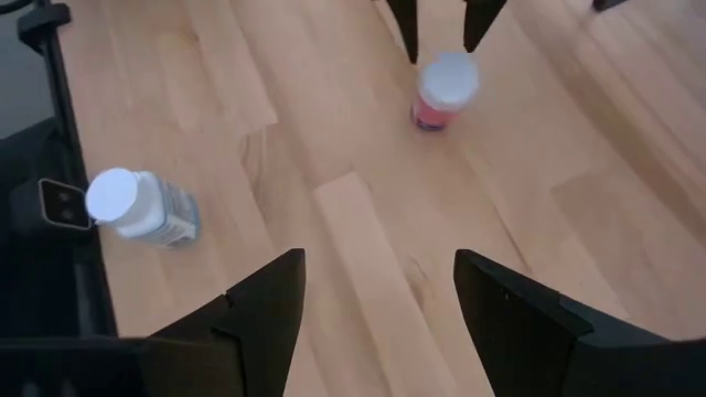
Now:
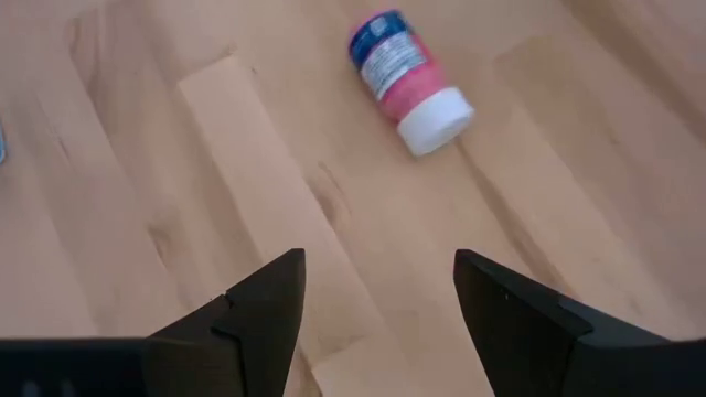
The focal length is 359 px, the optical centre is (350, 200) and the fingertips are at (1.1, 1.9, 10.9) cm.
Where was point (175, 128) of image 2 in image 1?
[312, 222]
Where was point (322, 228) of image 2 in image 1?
[413, 310]
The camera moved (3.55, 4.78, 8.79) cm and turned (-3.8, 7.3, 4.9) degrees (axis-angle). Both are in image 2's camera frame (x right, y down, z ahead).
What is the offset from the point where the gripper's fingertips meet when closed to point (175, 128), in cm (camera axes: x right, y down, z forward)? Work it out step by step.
Match in image 1: (312, 222)
Lens distortion: small
Corrected for the turn = (312, 222) rotated by (3.8, -7.3, -4.9) degrees = (266, 204)
Disparity in x = 266 - 175 = 91 px
Pixels from centre = 266 - 350 = -84 px
Depth = (focal length * move right - pixels from centre * move ahead) / disparity = (359 * 3.55 - (-84) * 8.79) / 91 = (1274.45 - (-738.36)) / 91 = 2012.81 / 91 = 22.1 cm
Right of the camera = (x - centre x) * depth / focal length = (175 - 350) * 22.1 / 359 = -10.8 cm
Down from the camera = (y - centre y) * depth / focal length = (128 - 200) * 22.1 / 359 = -4.4 cm
Offset = (right, down, depth) - fingertips = (-10.8, -4.4, 22.1) - (1.1, 1.9, 10.9) = (-11.9, -6.3, 11.2) cm
Between the fingers? no
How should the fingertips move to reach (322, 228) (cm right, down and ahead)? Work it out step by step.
Match in image 1: (413, 310)
Lens distortion: small
Corrected for the turn = (413, 310) rotated by (3.8, -7.3, -4.9) degrees = (374, 279)
Disparity in x = 374 - 322 = 52 px
Pixels from centre = 374 - 350 = 24 px
Depth = (focal length * move right - pixels from centre * move ahead) / disparity = (359 * 3.55 - 24 * 8.79) / 52 = (1274.45 - 210.96) / 52 = 1063.49 / 52 = 20.5 cm
Right of the camera = (x - centre x) * depth / focal length = (322 - 350) * 20.5 / 359 = -1.6 cm
Down from the camera = (y - centre y) * depth / focal length = (228 - 200) * 20.5 / 359 = 1.6 cm
Offset = (right, down, depth) - fingertips = (-1.6, 1.6, 20.5) - (1.1, 1.9, 10.9) = (-2.7, -0.3, 9.6) cm
Between the fingers? no
